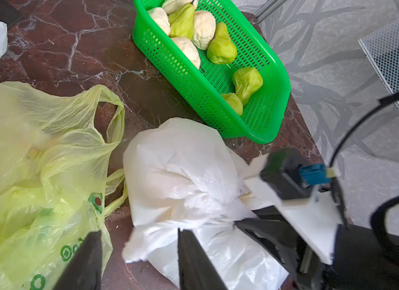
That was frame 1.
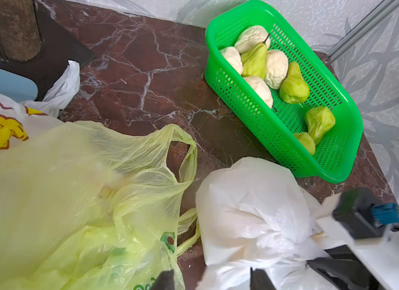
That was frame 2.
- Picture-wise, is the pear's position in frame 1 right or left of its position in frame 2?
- Left.
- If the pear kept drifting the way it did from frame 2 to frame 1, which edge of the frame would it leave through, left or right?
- Left.
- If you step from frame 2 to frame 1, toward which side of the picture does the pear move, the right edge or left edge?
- Left edge.
